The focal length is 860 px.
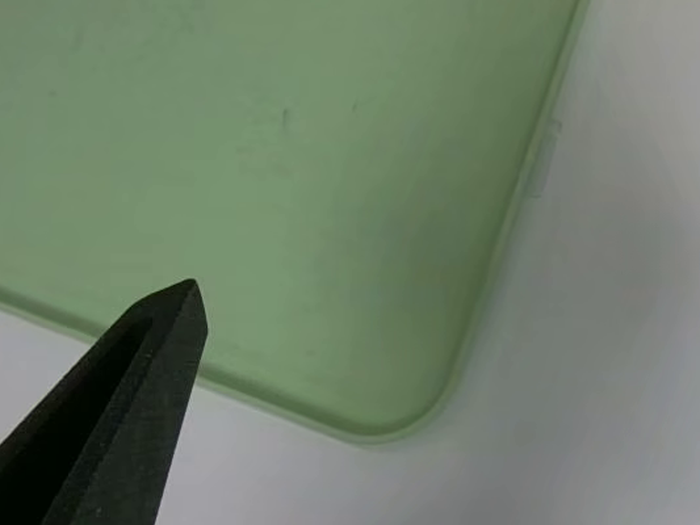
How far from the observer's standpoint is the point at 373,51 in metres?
0.358

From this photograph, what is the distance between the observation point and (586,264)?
310mm

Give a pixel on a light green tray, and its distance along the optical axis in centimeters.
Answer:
(130, 63), 39.8 centimeters

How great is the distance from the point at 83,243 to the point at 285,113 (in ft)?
0.345

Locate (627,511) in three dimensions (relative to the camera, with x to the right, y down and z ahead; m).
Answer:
(0.098, 0.088, 0.285)

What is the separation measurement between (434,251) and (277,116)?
9.1 cm

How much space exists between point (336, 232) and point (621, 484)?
147 millimetres

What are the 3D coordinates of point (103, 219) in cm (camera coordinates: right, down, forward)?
(-10.4, -1.7, 38.5)

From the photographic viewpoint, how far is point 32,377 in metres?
0.382

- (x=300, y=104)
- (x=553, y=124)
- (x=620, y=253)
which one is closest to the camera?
(x=620, y=253)

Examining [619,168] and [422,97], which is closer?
[619,168]

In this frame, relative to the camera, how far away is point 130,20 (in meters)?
0.403

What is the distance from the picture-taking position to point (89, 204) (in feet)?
1.277

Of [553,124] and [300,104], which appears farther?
[300,104]

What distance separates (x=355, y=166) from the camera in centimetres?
35.0

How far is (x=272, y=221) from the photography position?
357 mm

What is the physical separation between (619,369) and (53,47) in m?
0.290

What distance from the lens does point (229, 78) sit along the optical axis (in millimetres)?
379
